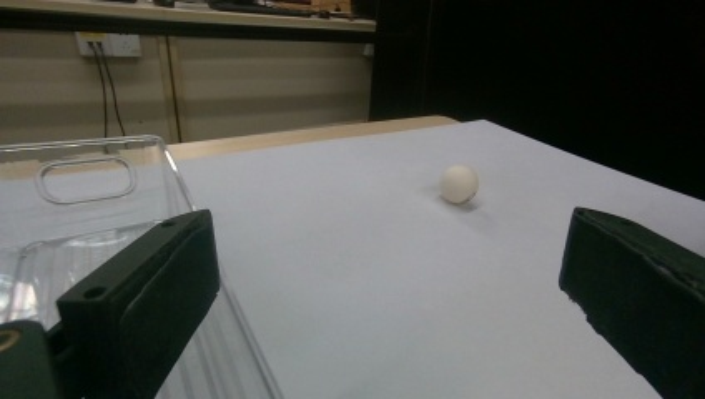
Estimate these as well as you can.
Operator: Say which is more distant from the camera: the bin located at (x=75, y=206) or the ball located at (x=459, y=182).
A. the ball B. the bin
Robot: A. the ball
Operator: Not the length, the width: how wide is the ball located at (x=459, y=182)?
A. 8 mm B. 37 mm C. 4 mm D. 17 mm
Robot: B. 37 mm
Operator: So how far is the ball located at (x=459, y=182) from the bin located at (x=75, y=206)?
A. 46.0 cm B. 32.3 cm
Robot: B. 32.3 cm
